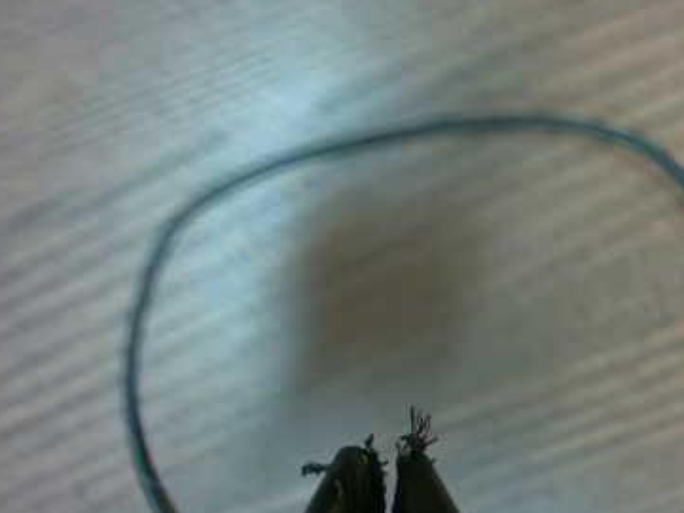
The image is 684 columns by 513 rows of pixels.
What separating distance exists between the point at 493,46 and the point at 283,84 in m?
0.071

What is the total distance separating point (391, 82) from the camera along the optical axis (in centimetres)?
20.3

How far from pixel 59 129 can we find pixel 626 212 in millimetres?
191

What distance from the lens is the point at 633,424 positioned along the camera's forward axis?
214 millimetres

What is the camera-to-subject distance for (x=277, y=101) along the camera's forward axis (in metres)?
0.204

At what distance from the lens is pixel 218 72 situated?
0.666 ft

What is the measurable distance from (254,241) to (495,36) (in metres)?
0.105

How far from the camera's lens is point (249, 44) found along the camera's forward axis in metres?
0.202

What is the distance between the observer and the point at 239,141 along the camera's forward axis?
0.673 feet

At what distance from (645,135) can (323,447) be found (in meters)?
0.156

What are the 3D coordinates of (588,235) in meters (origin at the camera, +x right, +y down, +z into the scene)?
(0.086, -0.007, 0.207)

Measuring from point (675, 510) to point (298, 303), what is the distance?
160 millimetres

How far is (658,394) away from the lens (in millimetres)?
213

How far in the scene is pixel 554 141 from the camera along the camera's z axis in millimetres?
204

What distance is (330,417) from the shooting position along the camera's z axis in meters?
0.215

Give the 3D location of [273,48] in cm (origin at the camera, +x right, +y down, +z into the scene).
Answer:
(-2.2, -6.8, 20.2)

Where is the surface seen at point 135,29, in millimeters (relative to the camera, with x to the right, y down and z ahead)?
(-65, -73, 202)

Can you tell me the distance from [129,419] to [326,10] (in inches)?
5.99
